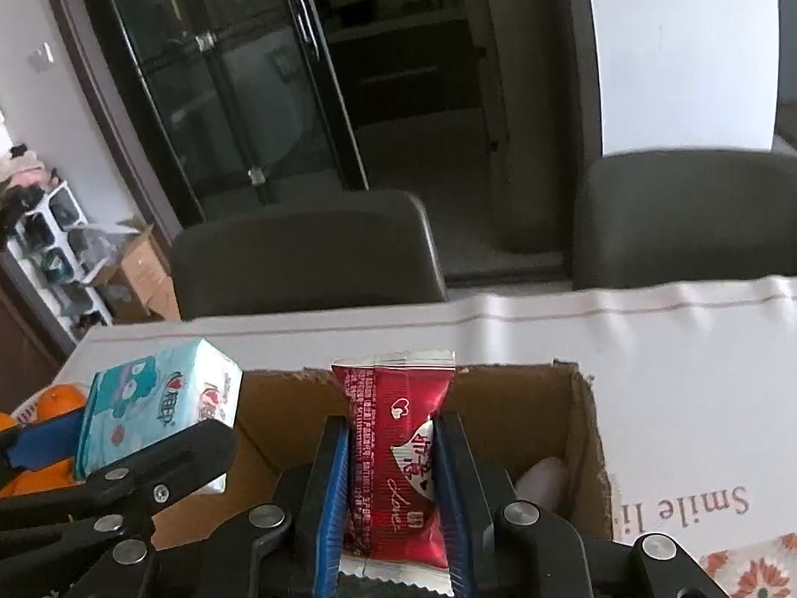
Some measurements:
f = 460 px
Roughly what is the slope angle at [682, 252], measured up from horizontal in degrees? 58 degrees
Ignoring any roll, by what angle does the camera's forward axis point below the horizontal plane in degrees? 38 degrees
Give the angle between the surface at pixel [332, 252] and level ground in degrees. 69 degrees
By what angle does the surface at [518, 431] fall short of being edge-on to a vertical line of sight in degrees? 3 degrees
